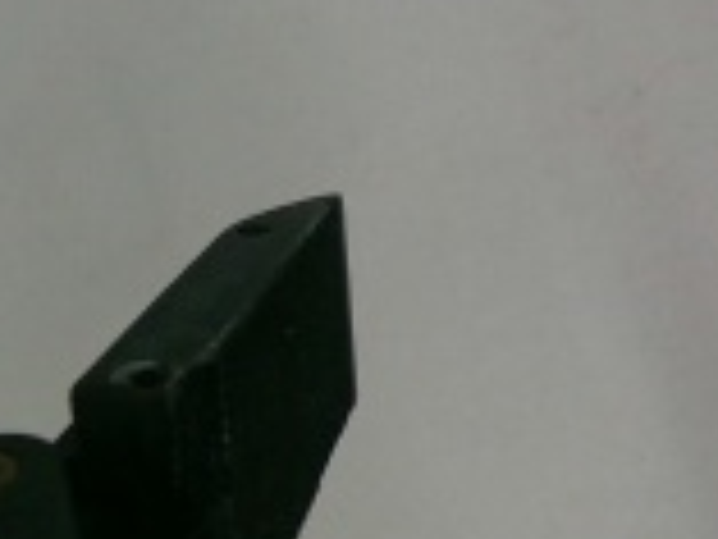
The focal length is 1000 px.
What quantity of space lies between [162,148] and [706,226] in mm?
137

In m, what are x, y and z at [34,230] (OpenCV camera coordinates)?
(-0.078, -0.010, 0.270)

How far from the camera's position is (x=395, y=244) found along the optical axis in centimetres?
25.4

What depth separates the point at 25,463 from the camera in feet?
0.246

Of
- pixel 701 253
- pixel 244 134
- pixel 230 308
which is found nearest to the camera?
pixel 230 308

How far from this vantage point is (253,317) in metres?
0.082

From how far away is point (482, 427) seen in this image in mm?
252

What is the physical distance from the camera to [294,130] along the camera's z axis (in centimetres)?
25.7

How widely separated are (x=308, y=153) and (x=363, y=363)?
0.178 ft

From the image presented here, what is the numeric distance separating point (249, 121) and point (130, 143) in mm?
30

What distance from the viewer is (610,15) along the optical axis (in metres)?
0.240

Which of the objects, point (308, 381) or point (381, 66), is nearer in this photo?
point (308, 381)

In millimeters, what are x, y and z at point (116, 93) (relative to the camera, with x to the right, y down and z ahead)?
(-58, -44, 264)

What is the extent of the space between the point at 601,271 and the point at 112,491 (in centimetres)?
18.6

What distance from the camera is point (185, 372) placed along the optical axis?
0.074 meters

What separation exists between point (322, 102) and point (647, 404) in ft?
0.365

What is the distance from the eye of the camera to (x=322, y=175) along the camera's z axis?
25.6 centimetres

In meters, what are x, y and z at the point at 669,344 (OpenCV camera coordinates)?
(0.078, 0.019, 0.241)

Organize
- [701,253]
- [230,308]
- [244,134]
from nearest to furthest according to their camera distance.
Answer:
[230,308], [701,253], [244,134]

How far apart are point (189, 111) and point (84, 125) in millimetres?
26

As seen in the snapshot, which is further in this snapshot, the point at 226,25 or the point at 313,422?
the point at 226,25

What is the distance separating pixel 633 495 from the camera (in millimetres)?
245

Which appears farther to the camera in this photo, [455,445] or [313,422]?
[455,445]
